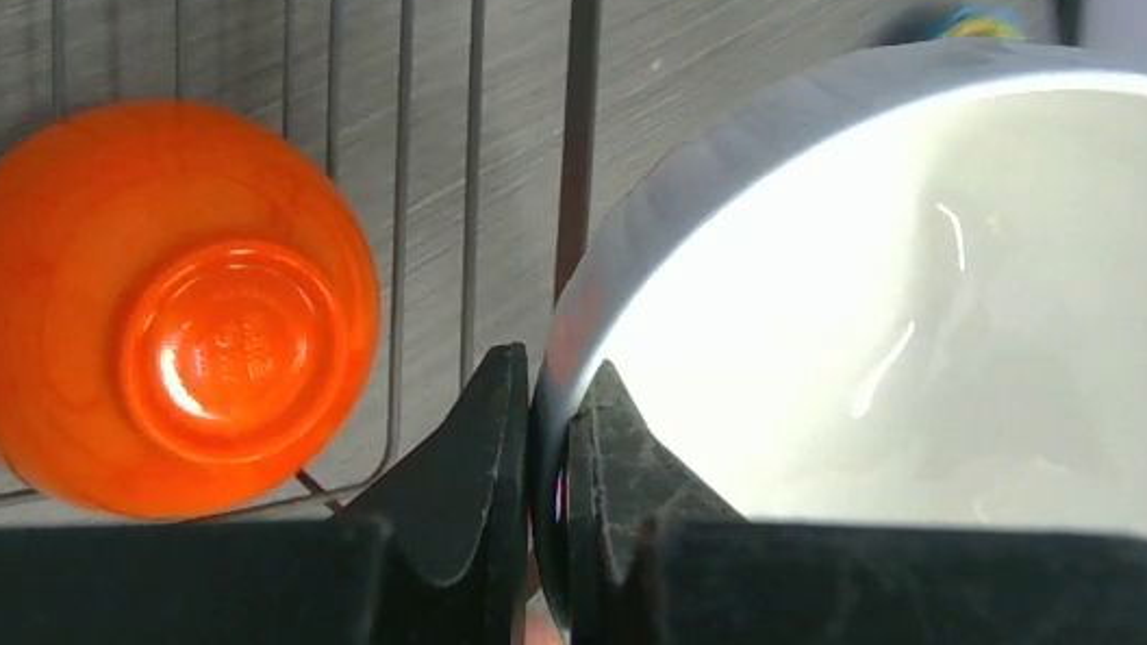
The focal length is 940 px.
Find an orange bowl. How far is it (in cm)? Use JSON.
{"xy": [155, 294], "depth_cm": 20.0}
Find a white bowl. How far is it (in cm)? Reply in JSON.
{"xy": [978, 298], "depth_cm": 17.1}
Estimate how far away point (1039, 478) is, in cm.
17.1
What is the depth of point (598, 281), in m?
0.120
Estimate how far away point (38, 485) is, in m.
0.217
